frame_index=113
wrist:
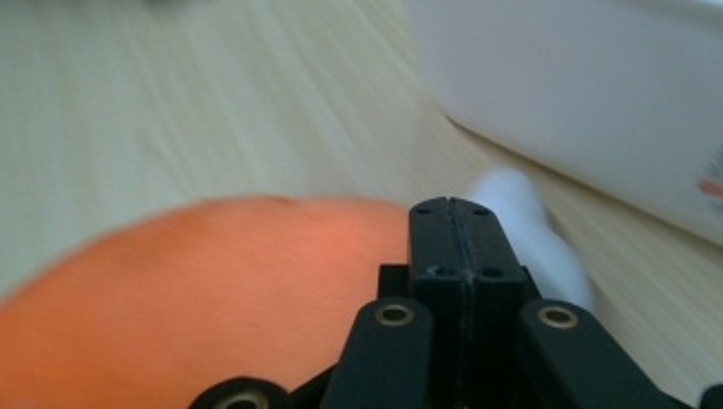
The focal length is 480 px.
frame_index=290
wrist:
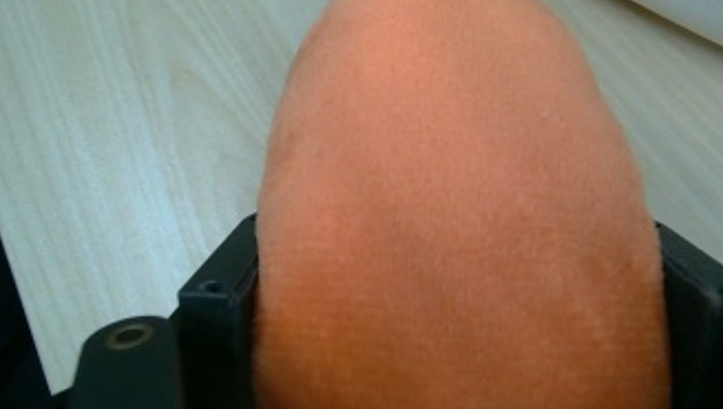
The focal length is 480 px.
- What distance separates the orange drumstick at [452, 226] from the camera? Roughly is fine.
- about 6 cm
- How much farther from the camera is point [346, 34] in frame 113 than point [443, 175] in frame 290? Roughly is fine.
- 17 cm
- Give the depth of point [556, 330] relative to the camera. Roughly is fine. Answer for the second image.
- about 6 cm
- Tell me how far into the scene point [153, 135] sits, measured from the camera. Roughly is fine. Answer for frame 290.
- about 16 cm
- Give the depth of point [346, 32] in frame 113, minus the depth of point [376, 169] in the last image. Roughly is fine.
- 17 cm
